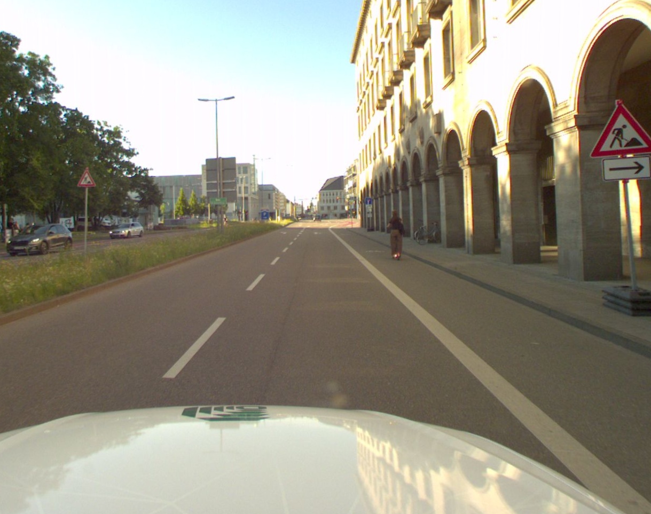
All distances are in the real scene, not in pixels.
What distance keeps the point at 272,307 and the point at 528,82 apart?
973 cm

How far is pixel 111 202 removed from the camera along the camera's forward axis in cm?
5477

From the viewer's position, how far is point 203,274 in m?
13.2

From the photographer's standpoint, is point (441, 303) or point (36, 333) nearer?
point (36, 333)

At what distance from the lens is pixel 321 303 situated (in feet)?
30.6

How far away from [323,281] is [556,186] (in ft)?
18.0

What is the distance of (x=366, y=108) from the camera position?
52.4 metres

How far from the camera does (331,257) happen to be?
19.6 metres

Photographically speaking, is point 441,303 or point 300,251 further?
point 300,251

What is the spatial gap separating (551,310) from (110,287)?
7910 mm

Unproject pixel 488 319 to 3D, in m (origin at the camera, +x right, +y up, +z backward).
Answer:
(2.27, -0.86, -8.35)

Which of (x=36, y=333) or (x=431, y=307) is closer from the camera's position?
(x=36, y=333)

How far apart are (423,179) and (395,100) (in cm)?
971

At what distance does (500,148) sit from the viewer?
1572cm

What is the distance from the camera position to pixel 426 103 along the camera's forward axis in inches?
978

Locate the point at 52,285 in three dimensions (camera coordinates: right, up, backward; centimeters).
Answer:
(-499, -55, -875)

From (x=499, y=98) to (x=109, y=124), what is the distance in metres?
60.6

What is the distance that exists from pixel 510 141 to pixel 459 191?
24.4ft

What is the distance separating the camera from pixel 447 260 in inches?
668

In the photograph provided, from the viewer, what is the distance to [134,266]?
12.9 meters

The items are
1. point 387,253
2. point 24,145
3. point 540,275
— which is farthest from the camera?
point 24,145

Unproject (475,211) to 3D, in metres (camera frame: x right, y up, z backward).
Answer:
(4.91, 1.61, -19.14)

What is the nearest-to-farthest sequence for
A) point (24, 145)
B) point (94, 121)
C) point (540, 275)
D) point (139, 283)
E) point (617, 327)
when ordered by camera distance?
point (617, 327) → point (139, 283) → point (540, 275) → point (24, 145) → point (94, 121)
